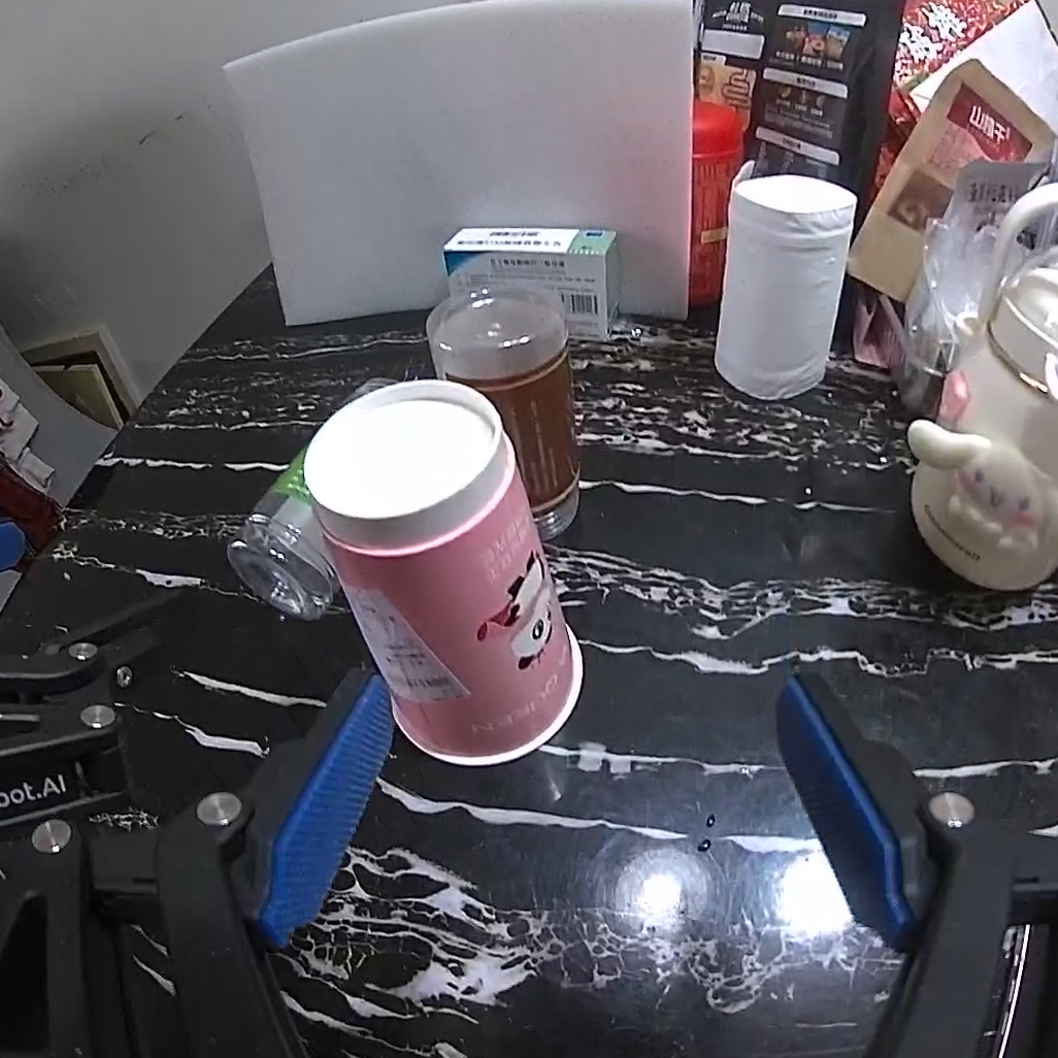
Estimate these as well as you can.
Suppose the white roll gets nudged to the right in the picture; would it end up more centred?
no
If you cut out the white roll and the cream kettle and pasted them in a row keeping their left-to-right order, which would be leftmost, the white roll or the cream kettle?
the white roll
With only the camera's flash lighting them and equally reflective surfaces, which should I tell someone will look brighter, the cream kettle or the white roll?
the cream kettle
For someone facing the camera, would it be right to tell them the pink cup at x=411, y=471 is on their right compared to the cream kettle?
yes
